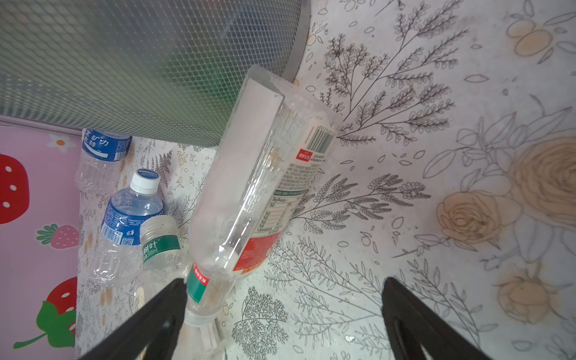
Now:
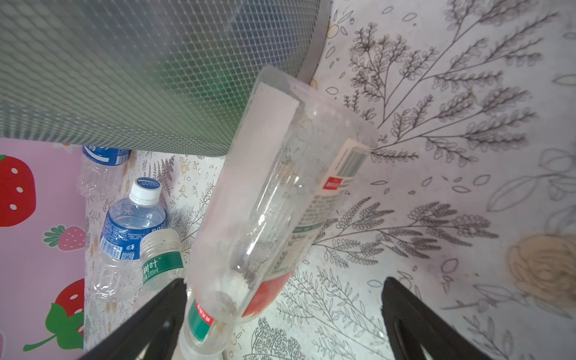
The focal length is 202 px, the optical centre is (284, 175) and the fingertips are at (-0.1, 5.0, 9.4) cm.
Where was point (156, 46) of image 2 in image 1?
[162, 48]
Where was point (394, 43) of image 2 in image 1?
[358, 50]
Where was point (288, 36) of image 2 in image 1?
[272, 43]
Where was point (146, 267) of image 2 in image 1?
[146, 247]
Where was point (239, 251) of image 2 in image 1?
[230, 220]
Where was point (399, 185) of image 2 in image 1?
[361, 163]
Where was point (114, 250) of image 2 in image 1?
[114, 235]
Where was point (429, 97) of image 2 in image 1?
[383, 93]
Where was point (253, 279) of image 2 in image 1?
[242, 239]
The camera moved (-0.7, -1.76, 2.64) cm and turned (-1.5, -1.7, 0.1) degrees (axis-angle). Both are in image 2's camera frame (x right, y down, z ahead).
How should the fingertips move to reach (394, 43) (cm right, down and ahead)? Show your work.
In image 1: (358, 50)
Lens distortion: small
Without the rotation = (358, 50) rotated by (1.5, 1.7, -0.1) degrees = (366, 41)
Parallax in x = 366 − 394 = -28 px
Pixels from centre = 366 − 284 = 82 px
Depth = (focal length × move right − pixels from centre × move ahead) ÷ parallax = (202 × (-0.7) − 82 × 2.64) ÷ (-28) = (-141.4 − 216.48) ÷ (-28) = -357.88 ÷ (-28) = 12.8 cm
Right of the camera ≈ 7.0 cm
Down from the camera ≈ -7.9 cm
From the fingertips = (right, down, depth) − fingertips = (7.0, -7.9, 12.8) − (-0.1, 5.0, 9.4) = (7.1, -12.9, 3.4) cm
Would closing now pinch that exact spot? no
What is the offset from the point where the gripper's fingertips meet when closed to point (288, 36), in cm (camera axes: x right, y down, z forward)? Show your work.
In image 1: (272, 43)
Lens distortion: small
Without the rotation = (272, 43) rotated by (1.5, 1.7, -0.1) degrees = (278, 36)
Parallax in x = 278 − 288 = -10 px
Pixels from centre = 278 − 284 = -6 px
Depth = (focal length × move right − pixels from centre × move ahead) ÷ parallax = (202 × (-0.7) − (-6) × 2.64) ÷ (-10) = (-141.4 − (-15.84)) ÷ (-10) = -125.56 ÷ (-10) = 12.6 cm
Right of the camera ≈ 0.2 cm
Down from the camera ≈ -8.2 cm
From the fingertips = (right, down, depth) − fingertips = (0.2, -8.2, 12.6) − (-0.1, 5.0, 9.4) = (0.3, -13.2, 3.2) cm
Would closing now pinch that exact spot? no
